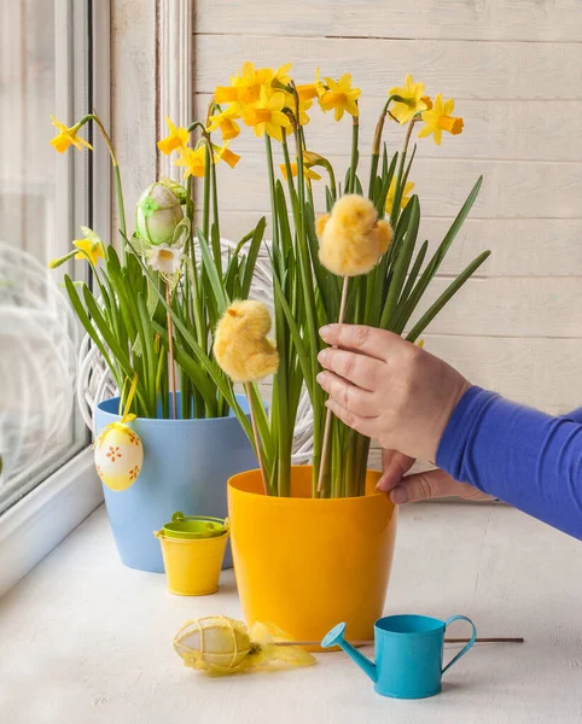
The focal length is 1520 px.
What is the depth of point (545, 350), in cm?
174.8
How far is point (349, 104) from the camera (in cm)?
118.8
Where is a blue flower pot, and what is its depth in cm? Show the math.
Position in the image: (174, 478)
Edges: (117, 549), (239, 396)
Size in the image = √((239 − 117)² + (549 − 396)²) = 196 px
Physical size ≈ 18.3 cm
Depth = focal length × physical size / size in the image = 1520 × 18.3 / 196 = 141.9 cm
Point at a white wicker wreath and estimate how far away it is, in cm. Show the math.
Position in the image: (106, 386)
Edges: (80, 372), (304, 391)
Size in the image = √((304 − 80)² + (391 − 372)²) = 225 px
Physical size ≈ 24.4 cm
Depth = focal length × physical size / size in the image = 1520 × 24.4 / 225 = 164.8 cm
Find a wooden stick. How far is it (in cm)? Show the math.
Position in the image: (370, 641)
Edges: (275, 643), (524, 641)
Size in the image = √((524 − 275)² + (643 − 641)²) = 249 px
Physical size ≈ 19.9 cm
Depth = focal length × physical size / size in the image = 1520 × 19.9 / 249 = 121.5 cm
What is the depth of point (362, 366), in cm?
110.5
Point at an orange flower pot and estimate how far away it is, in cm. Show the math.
Position in the image: (310, 555)
Edges: (228, 508), (384, 597)
Size in the image = √((384 − 228)² + (597 − 508)²) = 180 px
Physical size ≈ 14.2 cm
Depth = focal length × physical size / size in the image = 1520 × 14.2 / 180 = 119.9 cm
